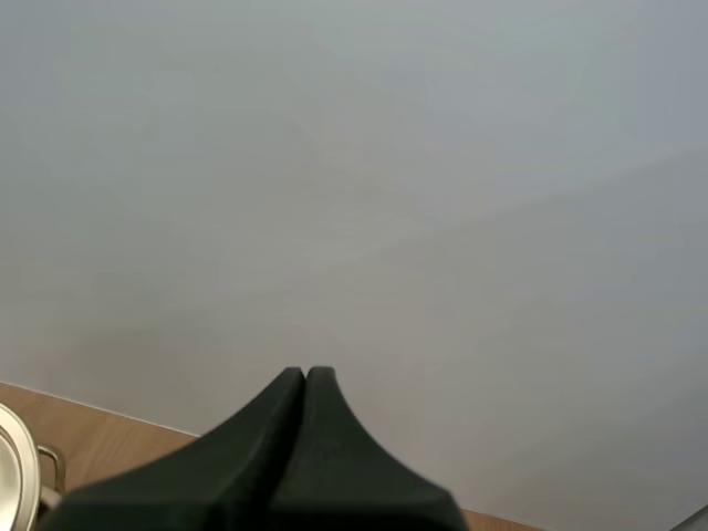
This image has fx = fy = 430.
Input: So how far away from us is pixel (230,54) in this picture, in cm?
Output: 26.7 centimeters
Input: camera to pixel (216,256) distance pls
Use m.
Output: 0.362 meters
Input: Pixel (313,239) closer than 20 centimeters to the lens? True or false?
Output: False
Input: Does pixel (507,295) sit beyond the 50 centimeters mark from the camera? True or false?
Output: False
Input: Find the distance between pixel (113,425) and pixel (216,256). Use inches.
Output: 12.0 inches
